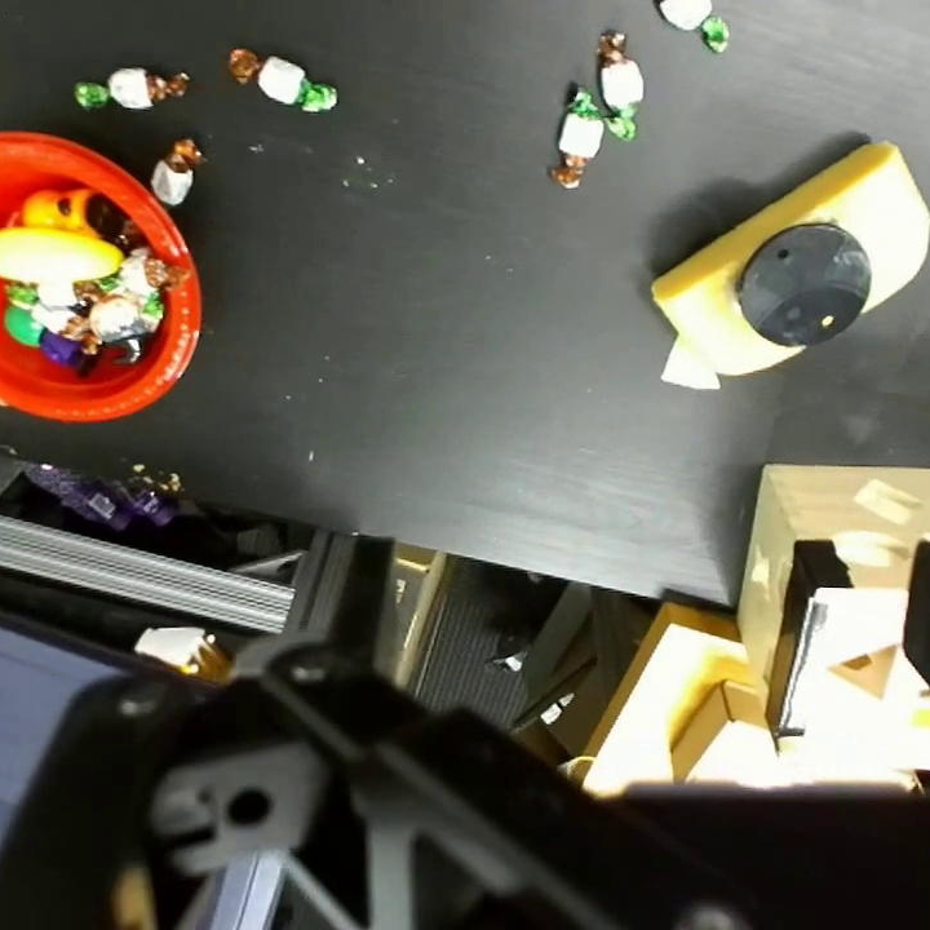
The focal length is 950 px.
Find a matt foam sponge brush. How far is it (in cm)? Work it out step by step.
Location: (881, 211)
Edge pixels: (672, 353), (920, 195)
Size in pixels = √((920 - 672)² + (353 - 195)²) = 294 px
Real size ≈ 16.8 cm
Distance = focal length · real size / size in pixels = 950 · 16.8 / 294 = 54.3 cm
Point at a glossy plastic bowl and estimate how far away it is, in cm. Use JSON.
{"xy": [82, 397], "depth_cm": 59.0}
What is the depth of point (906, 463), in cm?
65.5
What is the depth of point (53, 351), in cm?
58.9
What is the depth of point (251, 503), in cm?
69.0
